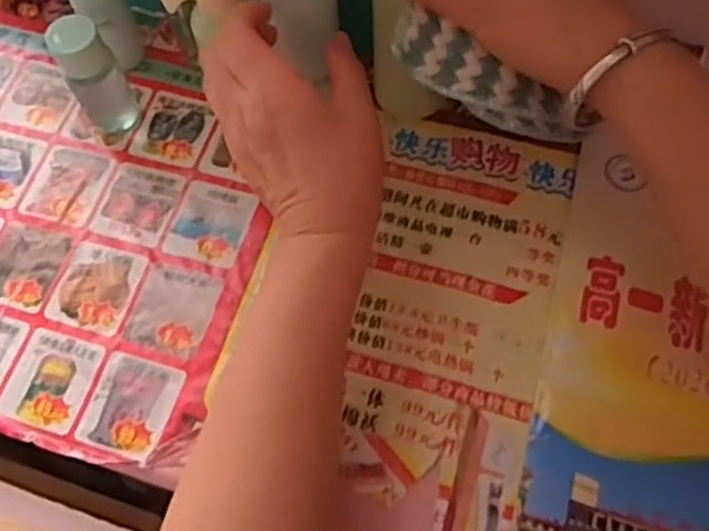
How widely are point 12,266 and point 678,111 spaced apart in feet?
1.141

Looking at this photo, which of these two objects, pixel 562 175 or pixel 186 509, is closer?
pixel 186 509

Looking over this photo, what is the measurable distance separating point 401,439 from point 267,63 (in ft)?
0.621

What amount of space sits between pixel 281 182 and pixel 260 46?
6.2cm

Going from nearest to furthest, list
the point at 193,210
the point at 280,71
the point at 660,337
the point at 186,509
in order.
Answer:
the point at 186,509 → the point at 280,71 → the point at 660,337 → the point at 193,210

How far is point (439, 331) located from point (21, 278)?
23.1 cm

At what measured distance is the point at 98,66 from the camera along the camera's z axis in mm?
408

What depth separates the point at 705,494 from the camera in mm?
355

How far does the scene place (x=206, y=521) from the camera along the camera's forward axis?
0.930ft

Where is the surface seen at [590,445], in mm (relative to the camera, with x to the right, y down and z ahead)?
(113, 86, 362)

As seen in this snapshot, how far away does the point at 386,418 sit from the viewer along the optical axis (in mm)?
376

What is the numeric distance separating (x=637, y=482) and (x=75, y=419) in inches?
10.84

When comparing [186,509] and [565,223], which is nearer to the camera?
[186,509]

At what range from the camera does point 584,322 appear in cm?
38.8

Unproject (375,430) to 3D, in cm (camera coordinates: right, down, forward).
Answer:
(1.0, 8.1, 37.3)

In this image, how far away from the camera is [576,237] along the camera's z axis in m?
0.412

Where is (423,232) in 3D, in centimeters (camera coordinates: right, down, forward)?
(3.8, -1.8, 41.9)

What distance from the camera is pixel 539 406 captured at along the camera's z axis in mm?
373

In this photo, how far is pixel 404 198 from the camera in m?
0.428

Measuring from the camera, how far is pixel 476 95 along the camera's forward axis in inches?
14.07

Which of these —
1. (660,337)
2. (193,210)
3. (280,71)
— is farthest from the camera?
(193,210)

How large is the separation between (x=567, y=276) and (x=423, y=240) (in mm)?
79

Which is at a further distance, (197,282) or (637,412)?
(197,282)
